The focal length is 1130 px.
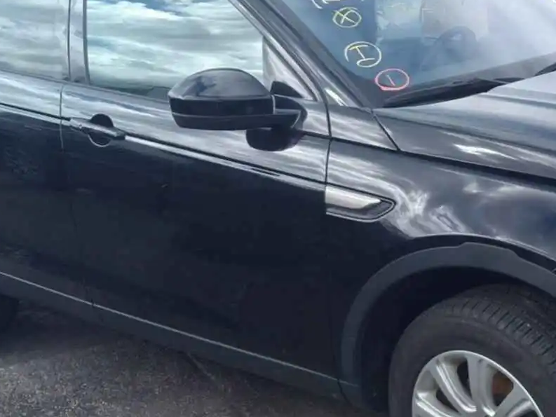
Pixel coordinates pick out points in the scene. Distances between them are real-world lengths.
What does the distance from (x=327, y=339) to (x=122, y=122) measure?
105 centimetres

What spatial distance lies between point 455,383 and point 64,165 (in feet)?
5.63

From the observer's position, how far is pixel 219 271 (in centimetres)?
364

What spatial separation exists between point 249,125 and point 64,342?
7.34ft

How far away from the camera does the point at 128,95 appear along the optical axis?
389 cm

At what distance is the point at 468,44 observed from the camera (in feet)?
12.1

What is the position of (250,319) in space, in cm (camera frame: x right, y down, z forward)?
(-9, 36, 362)

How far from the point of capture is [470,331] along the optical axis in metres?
2.94

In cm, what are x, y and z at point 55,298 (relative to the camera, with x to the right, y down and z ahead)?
(-84, 35, 441)

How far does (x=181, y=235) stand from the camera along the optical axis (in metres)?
3.72

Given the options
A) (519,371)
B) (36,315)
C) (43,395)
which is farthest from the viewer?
(36,315)

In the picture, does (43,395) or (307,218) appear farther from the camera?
(43,395)

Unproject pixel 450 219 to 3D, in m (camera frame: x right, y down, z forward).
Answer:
(0.46, 0.03, 2.97)

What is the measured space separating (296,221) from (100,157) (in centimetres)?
89

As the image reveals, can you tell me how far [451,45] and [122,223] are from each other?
1267mm

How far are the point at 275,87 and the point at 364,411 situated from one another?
1369 millimetres

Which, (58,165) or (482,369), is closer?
(482,369)

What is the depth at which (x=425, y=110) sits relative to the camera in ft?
10.6

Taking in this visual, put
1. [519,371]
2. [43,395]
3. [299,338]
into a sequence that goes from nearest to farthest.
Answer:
[519,371]
[299,338]
[43,395]

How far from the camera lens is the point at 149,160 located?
3759 mm

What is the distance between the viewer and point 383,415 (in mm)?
4130

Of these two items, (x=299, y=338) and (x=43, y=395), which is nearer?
(x=299, y=338)

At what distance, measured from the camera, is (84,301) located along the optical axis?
14.0 feet
